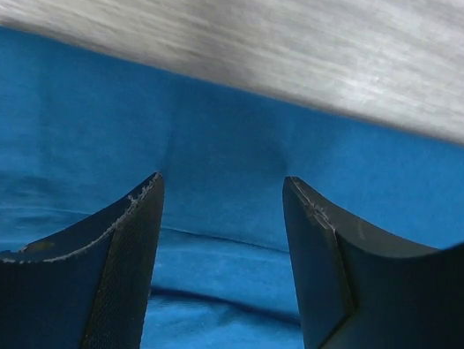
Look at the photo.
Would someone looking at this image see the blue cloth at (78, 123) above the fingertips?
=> Yes.
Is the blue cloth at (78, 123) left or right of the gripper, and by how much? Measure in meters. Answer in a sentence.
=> The sideways correction needed to align the end effector with the blue cloth at (78, 123) is 0.061 meters to the left.
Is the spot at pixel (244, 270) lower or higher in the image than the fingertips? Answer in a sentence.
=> In the image, the spot at pixel (244, 270) appears lower than the fingertips.
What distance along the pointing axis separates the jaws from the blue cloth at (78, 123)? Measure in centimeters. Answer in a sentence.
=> Along where the gripper points, the separation between its tips and the blue cloth at (78, 123) is 1.6 centimeters.
